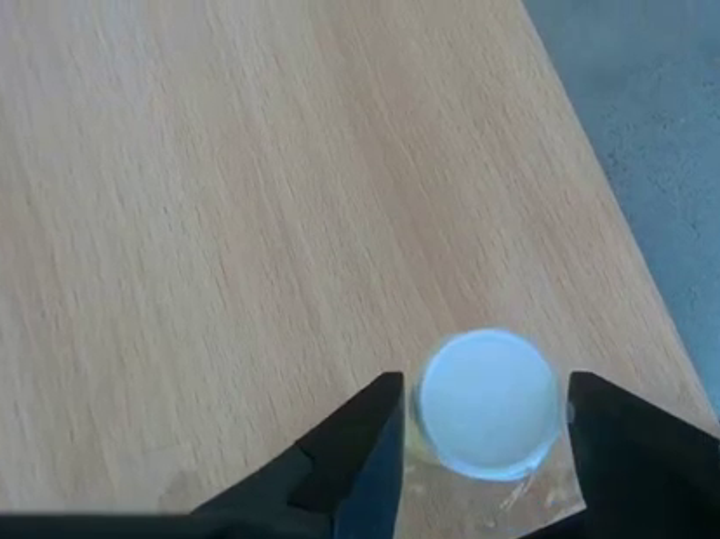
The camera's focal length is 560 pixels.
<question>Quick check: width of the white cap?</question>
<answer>1.0 in</answer>
